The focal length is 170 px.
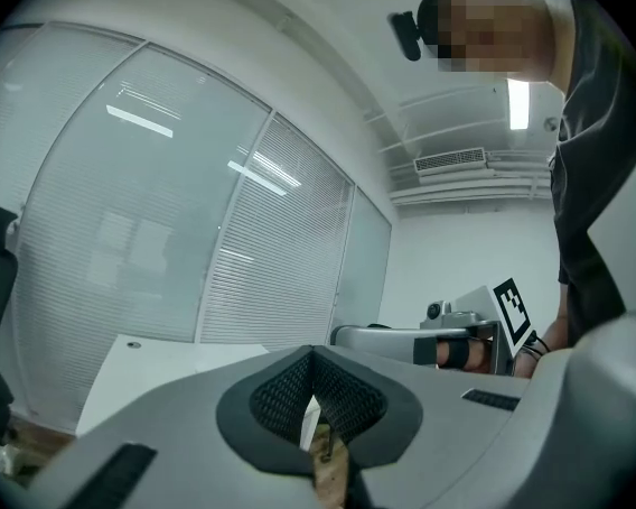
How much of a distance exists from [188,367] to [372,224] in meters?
2.01

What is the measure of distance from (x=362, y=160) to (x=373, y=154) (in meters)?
0.36

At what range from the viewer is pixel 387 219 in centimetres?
220.9

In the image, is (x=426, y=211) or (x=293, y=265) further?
(x=426, y=211)

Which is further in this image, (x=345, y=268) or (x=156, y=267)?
(x=345, y=268)

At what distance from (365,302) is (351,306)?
29.3 cm

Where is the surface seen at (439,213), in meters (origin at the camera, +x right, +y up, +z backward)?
(1.716, 0.592, -2.107)

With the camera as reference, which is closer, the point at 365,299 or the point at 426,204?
the point at 365,299

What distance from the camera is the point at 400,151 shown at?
2.18 metres

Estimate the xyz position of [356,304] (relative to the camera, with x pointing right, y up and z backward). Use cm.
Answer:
(41.7, -53.1, -174.6)

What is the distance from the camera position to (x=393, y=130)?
192.7 cm

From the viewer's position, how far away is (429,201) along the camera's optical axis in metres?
1.99

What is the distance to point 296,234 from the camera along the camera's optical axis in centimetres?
117.9

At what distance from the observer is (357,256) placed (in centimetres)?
172.2

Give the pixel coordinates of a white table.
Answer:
(151, 367)

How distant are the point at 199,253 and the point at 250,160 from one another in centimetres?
61.3

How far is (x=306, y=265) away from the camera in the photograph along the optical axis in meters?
1.25

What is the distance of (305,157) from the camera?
1215mm
